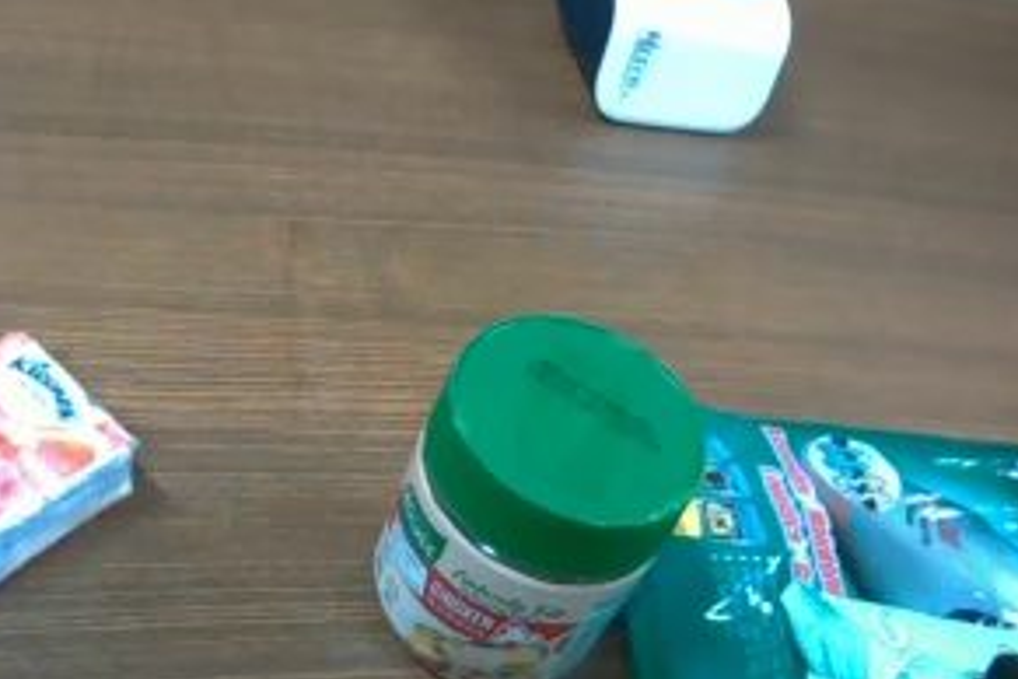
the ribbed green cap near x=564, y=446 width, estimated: 6.0 cm
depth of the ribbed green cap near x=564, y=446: 26.7 cm
